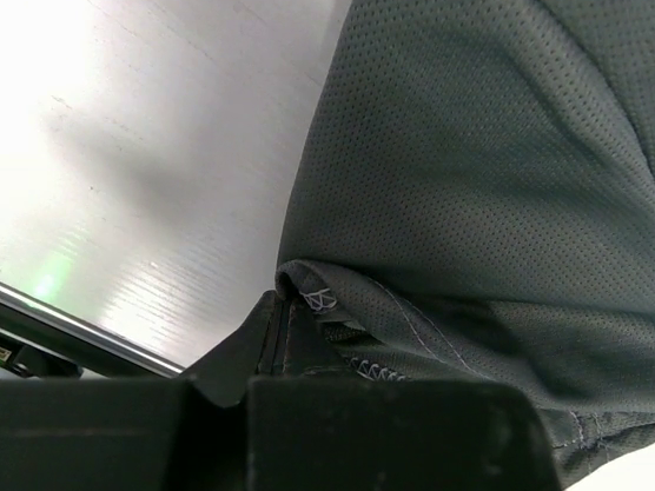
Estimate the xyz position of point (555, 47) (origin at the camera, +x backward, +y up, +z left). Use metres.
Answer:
(-0.088, 0.037, -0.042)

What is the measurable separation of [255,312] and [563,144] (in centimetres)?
8.2

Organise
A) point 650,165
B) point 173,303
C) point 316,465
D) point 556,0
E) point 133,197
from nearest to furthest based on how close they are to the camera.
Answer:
point 316,465
point 556,0
point 650,165
point 133,197
point 173,303

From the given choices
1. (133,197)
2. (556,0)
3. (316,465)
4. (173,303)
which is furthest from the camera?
(173,303)

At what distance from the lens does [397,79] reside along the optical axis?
9.5cm

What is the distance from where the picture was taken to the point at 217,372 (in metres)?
0.081

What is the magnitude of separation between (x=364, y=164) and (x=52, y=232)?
101mm

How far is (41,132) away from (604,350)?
17.2cm

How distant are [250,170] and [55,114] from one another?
0.163 ft

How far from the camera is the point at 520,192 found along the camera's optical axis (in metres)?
0.113

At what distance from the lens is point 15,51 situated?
0.100 meters

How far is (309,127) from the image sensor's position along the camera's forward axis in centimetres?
10.7

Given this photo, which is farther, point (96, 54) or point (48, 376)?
point (48, 376)

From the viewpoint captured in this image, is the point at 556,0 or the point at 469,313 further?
the point at 469,313

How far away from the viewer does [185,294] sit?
0.155m

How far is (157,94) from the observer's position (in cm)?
10.4

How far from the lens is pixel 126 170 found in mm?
121

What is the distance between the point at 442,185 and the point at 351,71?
0.036 metres

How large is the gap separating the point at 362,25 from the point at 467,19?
0.019 metres

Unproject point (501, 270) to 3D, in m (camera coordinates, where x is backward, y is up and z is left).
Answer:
(-0.125, -0.007, -0.046)

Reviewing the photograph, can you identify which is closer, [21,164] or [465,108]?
[465,108]

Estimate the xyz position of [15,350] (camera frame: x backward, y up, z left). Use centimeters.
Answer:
(-17.0, -4.1, 12.0)

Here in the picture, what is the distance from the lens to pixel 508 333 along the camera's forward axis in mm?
144
